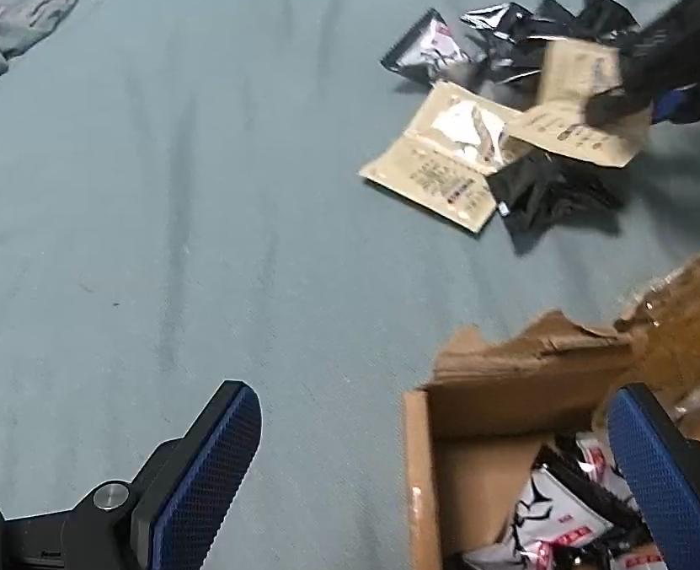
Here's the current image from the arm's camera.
Looking at this photo, what's the depth of the spot at [333, 161], in inches? Format: JSON
=> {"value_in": 12.2}
For this image, determine the depth of the spot at [10, 217]. Answer in inches. Format: JSON
=> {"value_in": 13.2}
how much further is the spot at [76, 29] than the spot at [26, 127] from the cam
Answer in inches. Format: JSON
=> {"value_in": 3.6}
Compare the depth of the spot at [227, 287] and the spot at [149, 475]. Which is farther? Format: JSON
=> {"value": "spot at [227, 287]"}
Depth reading at the spot at [11, 193], in inches? Format: JSON
=> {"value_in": 13.8}
